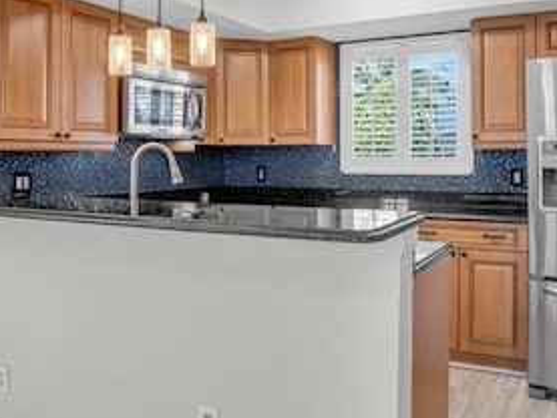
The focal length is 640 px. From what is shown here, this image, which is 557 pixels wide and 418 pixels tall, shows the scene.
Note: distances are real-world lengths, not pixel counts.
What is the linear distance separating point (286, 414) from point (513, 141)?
8.44 feet

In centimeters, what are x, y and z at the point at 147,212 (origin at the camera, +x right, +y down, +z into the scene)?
(-45, 1, 222)

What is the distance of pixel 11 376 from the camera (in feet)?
9.23

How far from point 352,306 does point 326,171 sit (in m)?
3.17

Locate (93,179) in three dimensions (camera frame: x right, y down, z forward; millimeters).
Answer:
(-1222, -201, 4212)

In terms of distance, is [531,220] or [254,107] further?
[254,107]

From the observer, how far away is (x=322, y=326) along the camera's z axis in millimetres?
2053

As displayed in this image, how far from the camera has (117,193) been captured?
4424 millimetres

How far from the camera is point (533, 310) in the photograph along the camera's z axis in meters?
3.49

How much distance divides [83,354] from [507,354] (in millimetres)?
2455

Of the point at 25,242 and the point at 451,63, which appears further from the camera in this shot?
the point at 451,63

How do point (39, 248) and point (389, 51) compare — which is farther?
point (389, 51)

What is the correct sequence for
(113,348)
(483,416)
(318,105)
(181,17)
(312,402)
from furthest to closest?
(318,105) > (181,17) > (483,416) > (113,348) > (312,402)

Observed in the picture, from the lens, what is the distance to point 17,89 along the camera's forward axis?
122 inches

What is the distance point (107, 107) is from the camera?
12.0 feet

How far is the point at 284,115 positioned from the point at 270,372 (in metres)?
2.91

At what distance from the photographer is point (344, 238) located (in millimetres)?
1701

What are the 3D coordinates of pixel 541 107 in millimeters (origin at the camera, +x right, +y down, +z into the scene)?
(1402, -547, 3391)

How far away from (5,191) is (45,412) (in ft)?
4.41

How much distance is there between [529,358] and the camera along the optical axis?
3525 millimetres

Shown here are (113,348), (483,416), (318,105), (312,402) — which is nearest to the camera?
(312,402)

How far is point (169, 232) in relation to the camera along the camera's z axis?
2.31 m

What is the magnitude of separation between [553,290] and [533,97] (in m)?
1.02
